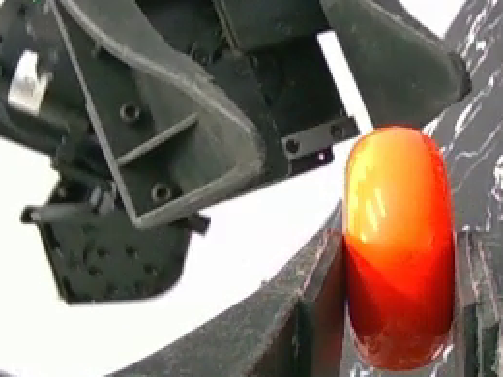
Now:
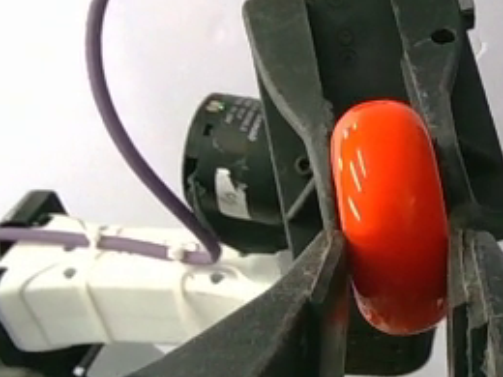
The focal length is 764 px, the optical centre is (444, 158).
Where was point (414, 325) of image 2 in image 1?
moved
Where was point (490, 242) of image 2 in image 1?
moved
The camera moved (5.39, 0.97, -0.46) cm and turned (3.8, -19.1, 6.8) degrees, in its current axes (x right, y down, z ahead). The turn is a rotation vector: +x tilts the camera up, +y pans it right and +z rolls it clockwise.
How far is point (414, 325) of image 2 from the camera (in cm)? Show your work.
In image 1: it moved, so can't triangulate
Depth ~ 15.1 cm
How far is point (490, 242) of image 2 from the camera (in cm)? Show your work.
In image 1: it moved, so can't triangulate
Depth ~ 13.4 cm
